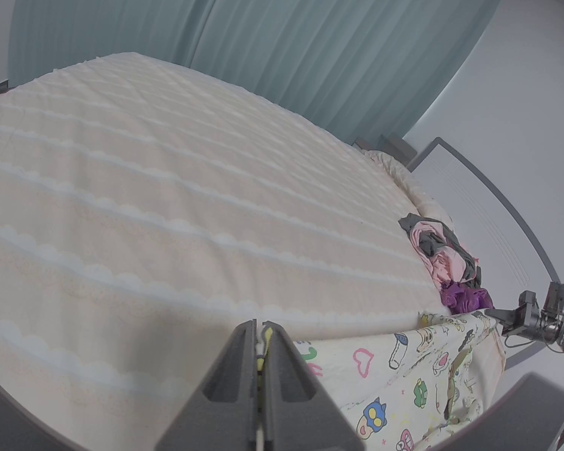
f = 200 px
For the spot at pixel column 141, row 380 and the spot at pixel column 106, row 145, which is farther from the camera?
1. the spot at pixel column 141, row 380
2. the spot at pixel column 106, row 145
2
For the spot at pixel column 248, row 85 and the spot at pixel column 419, row 164, which is farther from the camera?
1. the spot at pixel column 248, row 85
2. the spot at pixel column 419, row 164
2
For the spot at pixel column 201, row 198 and the spot at pixel column 153, row 309, which is farther from the camera?
1. the spot at pixel column 201, row 198
2. the spot at pixel column 153, row 309
1
What's the distance from my viewpoint to the spot at pixel column 302, row 313?
1. 7cm
2. 37cm
3. 21cm
4. 12cm
3
Measure how far the spot at pixel column 419, row 164 and the spot at pixel column 106, row 145 are from each other.
1. 85cm
2. 257cm
3. 177cm
4. 123cm
3
